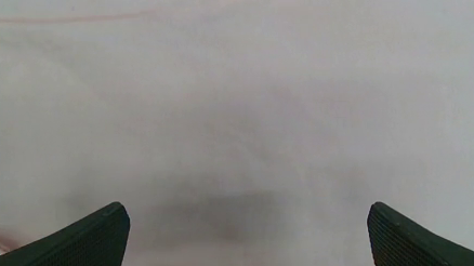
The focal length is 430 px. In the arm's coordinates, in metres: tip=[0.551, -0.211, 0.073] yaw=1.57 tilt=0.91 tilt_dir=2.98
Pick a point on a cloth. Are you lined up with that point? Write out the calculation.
Cloth: pixel (134, 50)
Spot straight below the gripper: (227, 201)
Error right in the image ~ -0.042 m
Error up in the image ~ 0.067 m
Image right, in the arm's axes = (cos(yaw), sin(yaw)) = (cos(1.57), sin(1.57)) = (0.001, 1.000)
Image up, in the arm's axes = (-sin(yaw), cos(yaw)) = (-1.000, 0.001)
Move = error right * image right + error up * image up = -0.042 * (0.001, 1.000) + 0.067 * (-1.000, 0.001) = (-0.067, -0.042) m
Target = tip + move = (0.551, -0.211) + (-0.067, -0.042) = (0.484, -0.253) m
Distance to move = sqrt((-0.067)**2 + (-0.042)**2) = 0.079 m
Lined up (within 0.02 m)? 0.079 >= 0.02, so no
